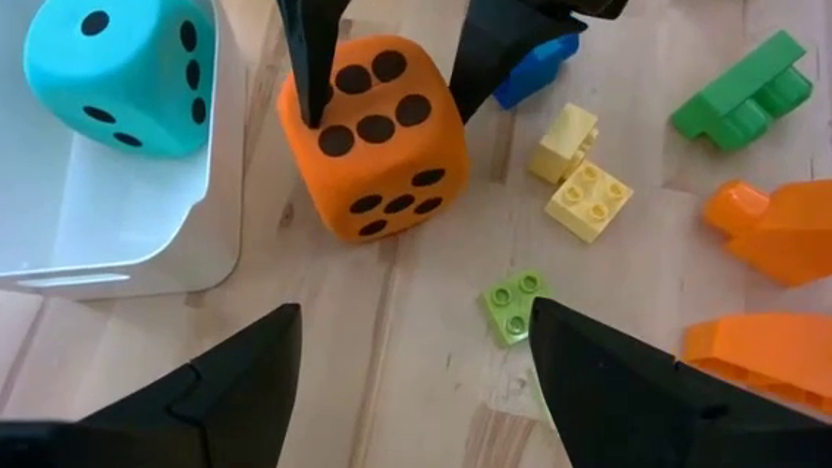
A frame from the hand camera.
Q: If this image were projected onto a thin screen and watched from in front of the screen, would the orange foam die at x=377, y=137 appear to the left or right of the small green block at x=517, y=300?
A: left
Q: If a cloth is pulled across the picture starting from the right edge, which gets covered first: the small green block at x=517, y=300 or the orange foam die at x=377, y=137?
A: the small green block
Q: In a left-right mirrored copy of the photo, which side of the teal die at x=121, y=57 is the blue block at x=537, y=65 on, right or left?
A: left
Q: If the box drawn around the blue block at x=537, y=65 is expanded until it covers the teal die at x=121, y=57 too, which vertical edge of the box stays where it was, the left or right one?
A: right
